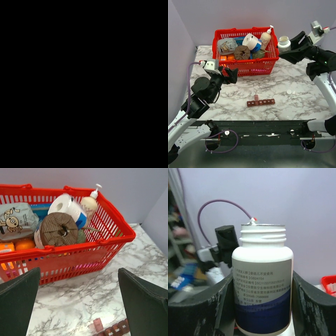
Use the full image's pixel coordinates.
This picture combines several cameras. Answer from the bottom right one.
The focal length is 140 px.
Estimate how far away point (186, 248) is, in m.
2.357
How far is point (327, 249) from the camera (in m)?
0.835
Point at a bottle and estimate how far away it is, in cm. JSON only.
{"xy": [262, 274], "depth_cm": 9.7}
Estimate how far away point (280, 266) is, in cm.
10.0
